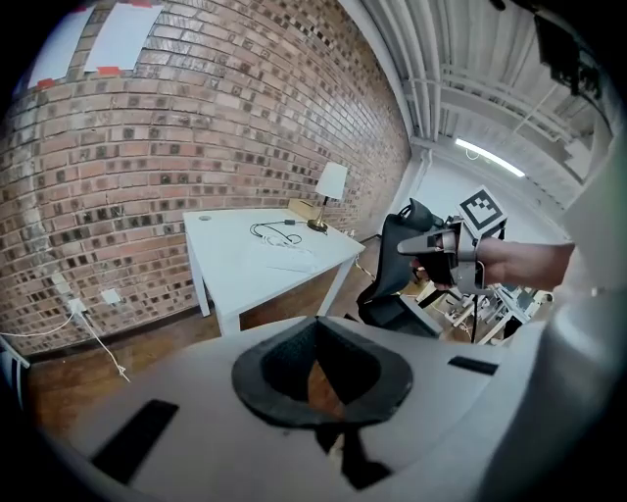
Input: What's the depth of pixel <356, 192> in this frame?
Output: About 1747 millimeters.
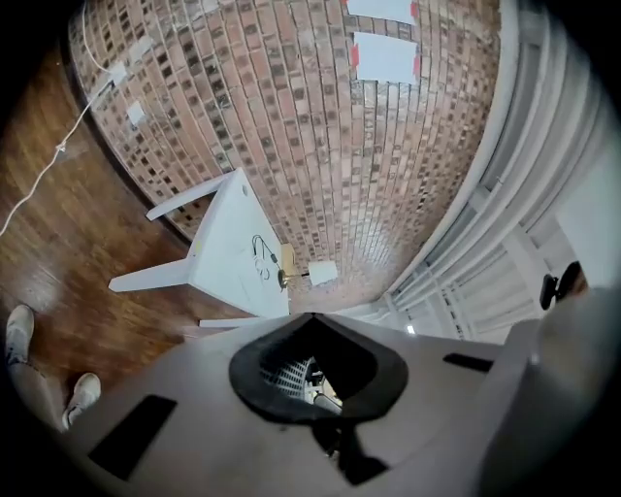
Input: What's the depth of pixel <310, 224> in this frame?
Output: About 1055 millimeters.
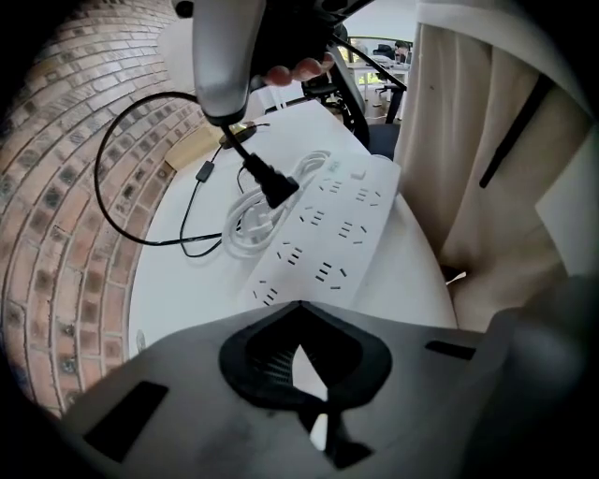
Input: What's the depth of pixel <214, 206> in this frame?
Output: About 243 millimeters.
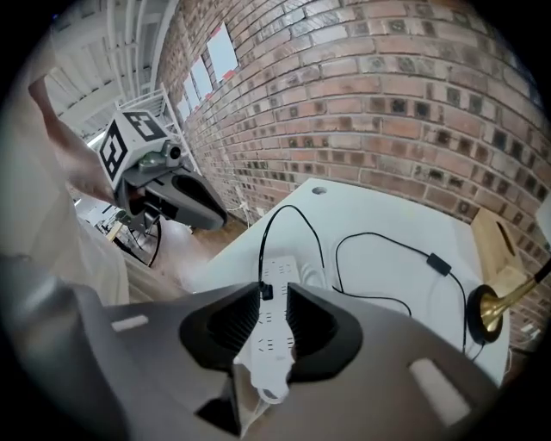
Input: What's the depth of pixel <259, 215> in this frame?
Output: About 1202 millimeters.
